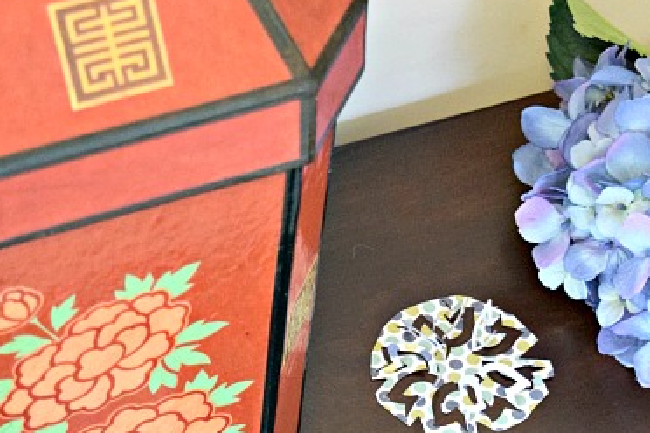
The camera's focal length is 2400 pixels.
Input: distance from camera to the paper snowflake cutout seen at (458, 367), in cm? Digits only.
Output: 104
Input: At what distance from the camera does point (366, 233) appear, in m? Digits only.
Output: 1.08
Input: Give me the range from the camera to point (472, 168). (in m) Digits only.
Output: 1.11
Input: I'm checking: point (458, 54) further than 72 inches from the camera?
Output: No.
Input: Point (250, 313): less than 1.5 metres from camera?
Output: Yes.
